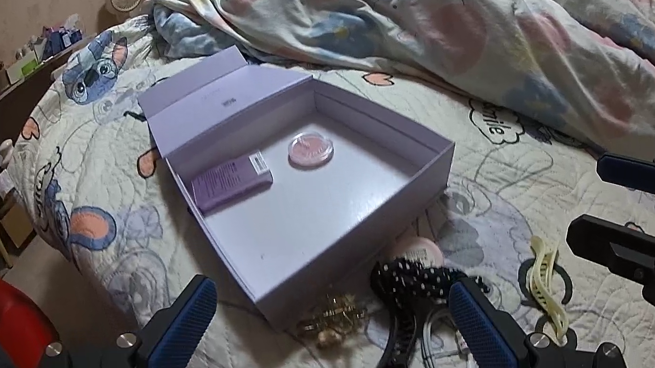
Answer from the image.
<question>If a flash went off at the camera, which object would its light reach first, the black dotted hair clip located at (408, 292) or the round pink compact?</question>
<answer>The black dotted hair clip</answer>
<question>Suppose a cable pulls the round pink compact and the gold clip located at (332, 321) toward the lens at the same speed. Does the round pink compact arrive first?</question>
<answer>No</answer>
